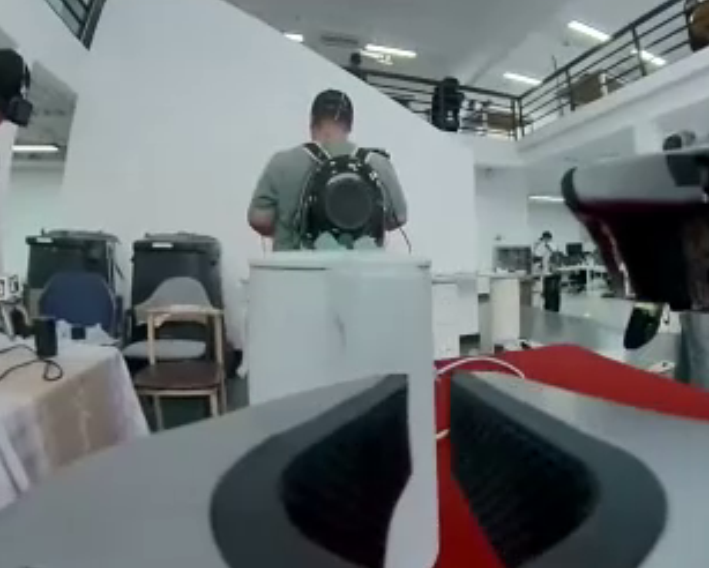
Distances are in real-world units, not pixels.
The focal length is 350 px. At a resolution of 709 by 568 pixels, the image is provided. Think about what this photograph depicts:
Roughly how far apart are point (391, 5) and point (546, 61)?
11.462 feet

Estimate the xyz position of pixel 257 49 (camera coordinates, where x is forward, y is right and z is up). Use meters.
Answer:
(2.693, -0.955, 2.028)

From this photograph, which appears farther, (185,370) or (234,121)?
(234,121)

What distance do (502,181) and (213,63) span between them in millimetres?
5205

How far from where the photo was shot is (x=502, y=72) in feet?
20.483

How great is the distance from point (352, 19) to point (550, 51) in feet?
13.511

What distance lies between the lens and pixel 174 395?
63.36 inches

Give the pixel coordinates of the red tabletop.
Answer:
(666, 386)

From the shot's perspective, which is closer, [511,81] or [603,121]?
[603,121]

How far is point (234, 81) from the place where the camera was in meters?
2.682

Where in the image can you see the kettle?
(340, 322)

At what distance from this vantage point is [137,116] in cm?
255.7

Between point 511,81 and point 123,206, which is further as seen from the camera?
point 511,81

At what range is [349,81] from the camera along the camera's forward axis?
285.8cm

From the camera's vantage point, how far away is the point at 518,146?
4.596 meters

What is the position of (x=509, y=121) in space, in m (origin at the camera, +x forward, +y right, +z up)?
(5.078, 2.586, 2.759)

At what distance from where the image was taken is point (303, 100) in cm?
280.0

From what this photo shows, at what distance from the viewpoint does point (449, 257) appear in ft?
10.281

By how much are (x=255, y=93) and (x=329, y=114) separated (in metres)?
1.883
